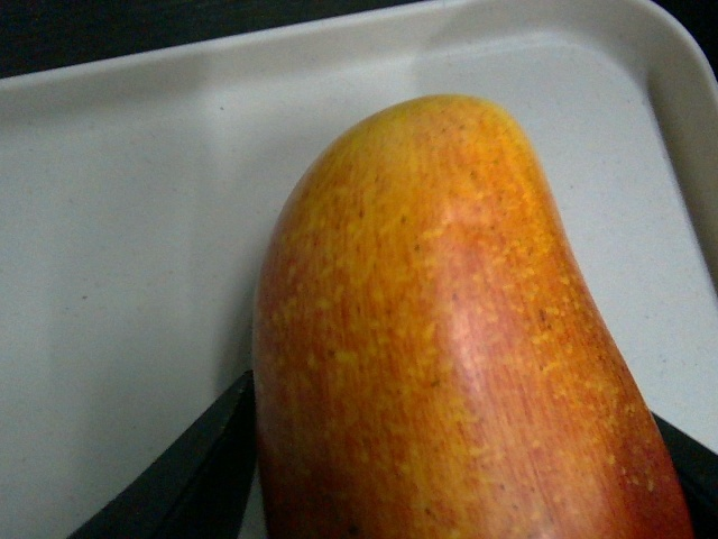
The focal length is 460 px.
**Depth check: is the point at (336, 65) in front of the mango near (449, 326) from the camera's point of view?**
no

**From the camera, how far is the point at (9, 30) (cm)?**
11.2 centimetres

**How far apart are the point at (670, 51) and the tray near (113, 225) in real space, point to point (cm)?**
14.0 centimetres

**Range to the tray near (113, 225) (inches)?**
4.3 inches

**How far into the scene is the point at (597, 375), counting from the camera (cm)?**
5.6 centimetres

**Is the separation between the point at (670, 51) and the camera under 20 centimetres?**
yes

